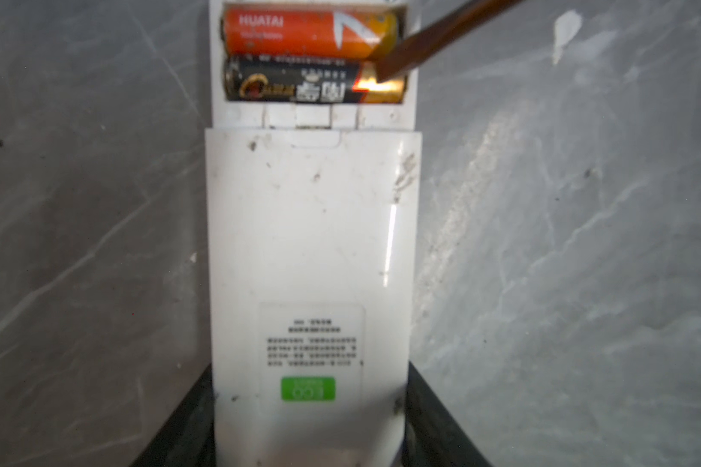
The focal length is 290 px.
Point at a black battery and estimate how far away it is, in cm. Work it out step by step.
Position in the image: (307, 80)
Opposite edges: (223, 76), (405, 84)
Apparent size = √((405 - 223)² + (84 - 76)²) = 182 px
Real size ≈ 4.5 cm
Depth = focal length × real size / apparent size = 290 × 4.5 / 182 = 7.2 cm
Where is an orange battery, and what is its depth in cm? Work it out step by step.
Position in the image: (333, 33)
Opposite edges: (223, 29), (398, 36)
Apparent size = √((398 - 223)² + (36 - 29)²) = 175 px
Real size ≈ 4.3 cm
Depth = focal length × real size / apparent size = 290 × 4.3 / 175 = 7.1 cm
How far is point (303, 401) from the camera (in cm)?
8.0
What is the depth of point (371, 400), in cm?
8.0
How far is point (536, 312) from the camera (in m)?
0.093
